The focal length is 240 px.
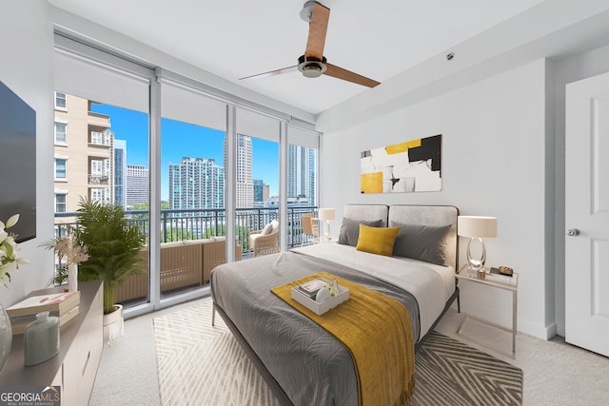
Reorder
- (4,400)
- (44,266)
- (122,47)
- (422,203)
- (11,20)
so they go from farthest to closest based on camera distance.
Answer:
(422,203)
(122,47)
(44,266)
(11,20)
(4,400)

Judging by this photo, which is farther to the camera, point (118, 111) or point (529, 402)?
point (118, 111)

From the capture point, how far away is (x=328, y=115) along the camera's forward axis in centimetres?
441

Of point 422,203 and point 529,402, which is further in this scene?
point 422,203

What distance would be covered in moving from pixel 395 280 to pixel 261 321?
1.12m

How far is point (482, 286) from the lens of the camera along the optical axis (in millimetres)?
2670

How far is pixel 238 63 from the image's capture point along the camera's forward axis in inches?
117

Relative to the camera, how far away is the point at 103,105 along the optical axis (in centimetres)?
271

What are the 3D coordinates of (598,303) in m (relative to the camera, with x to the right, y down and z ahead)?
(2.47, 0.85, 2.04)

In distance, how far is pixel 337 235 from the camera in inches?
181

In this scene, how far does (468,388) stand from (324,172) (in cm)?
389

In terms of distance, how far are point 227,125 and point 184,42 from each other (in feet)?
3.87

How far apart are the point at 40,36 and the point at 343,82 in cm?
307

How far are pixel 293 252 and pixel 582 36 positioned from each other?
3313 mm

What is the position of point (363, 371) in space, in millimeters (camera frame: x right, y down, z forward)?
(283, 803, 1154)

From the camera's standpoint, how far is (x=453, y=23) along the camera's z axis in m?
2.29

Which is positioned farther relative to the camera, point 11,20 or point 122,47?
point 122,47

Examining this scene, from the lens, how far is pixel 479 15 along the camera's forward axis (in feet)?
7.18

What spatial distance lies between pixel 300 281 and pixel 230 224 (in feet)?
6.46

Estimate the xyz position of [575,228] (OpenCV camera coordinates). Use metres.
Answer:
(2.40, 0.23, 2.15)

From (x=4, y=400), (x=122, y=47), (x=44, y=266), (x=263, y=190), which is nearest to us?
(x=4, y=400)

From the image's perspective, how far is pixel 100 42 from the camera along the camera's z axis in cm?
237

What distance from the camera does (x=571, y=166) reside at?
2.16m
